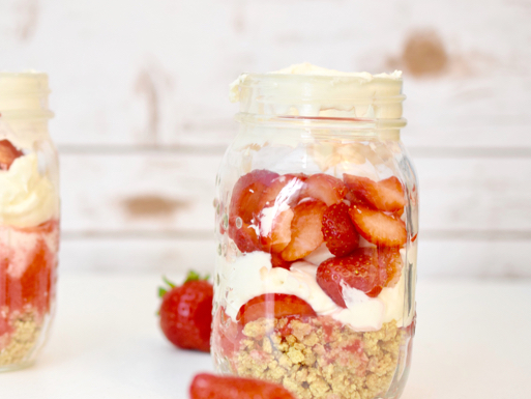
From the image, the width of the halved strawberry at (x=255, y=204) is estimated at 24 mm.
